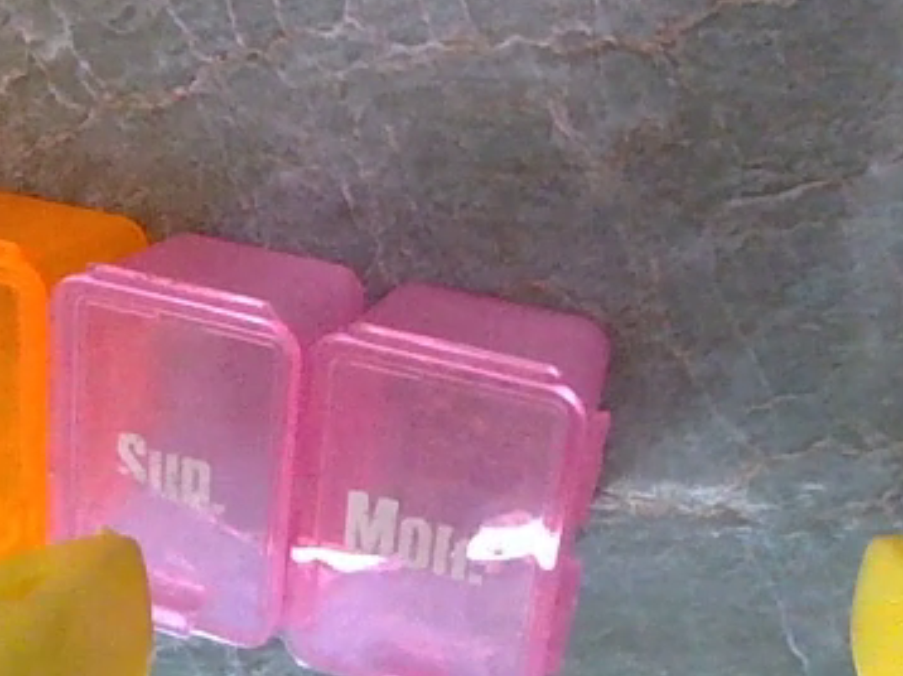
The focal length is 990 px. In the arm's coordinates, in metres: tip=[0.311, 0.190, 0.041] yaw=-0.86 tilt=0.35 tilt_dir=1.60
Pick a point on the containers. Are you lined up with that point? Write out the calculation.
Containers: at (240, 425)
Where the gripper would land: (518, 552)
Offset right in the image ≈ -0.029 m
Offset up in the image ≈ 0.011 m
Image right, in the arm's axes = (cos(yaw), sin(yaw)) = (cos(-0.86), sin(-0.86)) = (0.652, -0.758)
Image up, in the arm's axes = (-sin(yaw), cos(yaw)) = (0.758, 0.652)
Move = offset right · image right + offset up · image up = -0.029 · (0.652, -0.758) + 0.011 · (0.758, 0.652) = (-0.011, 0.029) m
Target = tip + move = (0.311, 0.190) + (-0.011, 0.029) = (0.300, 0.219) m
Length of the move = √((-0.011)² + 0.029²) = 0.031 m
Lined up (within 0.02 m)? 0.031 ≥ 0.02, so no
